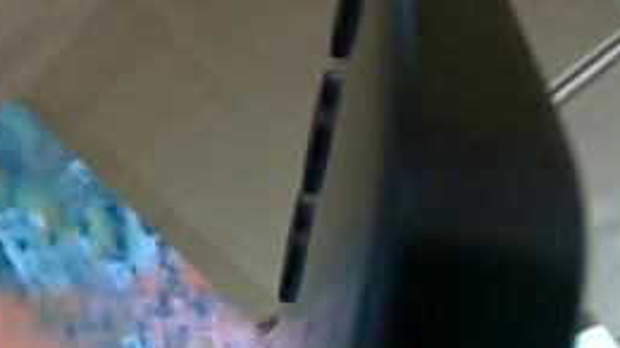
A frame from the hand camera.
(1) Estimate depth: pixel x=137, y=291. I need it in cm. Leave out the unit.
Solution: 107.9
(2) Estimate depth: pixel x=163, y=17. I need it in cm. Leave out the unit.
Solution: 92.6
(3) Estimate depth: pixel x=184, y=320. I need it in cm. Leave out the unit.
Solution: 108.9
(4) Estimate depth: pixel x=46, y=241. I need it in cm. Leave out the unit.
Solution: 106.8
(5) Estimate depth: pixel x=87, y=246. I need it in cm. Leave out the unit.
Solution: 106.2
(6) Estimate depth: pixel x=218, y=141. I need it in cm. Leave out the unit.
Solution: 97.5
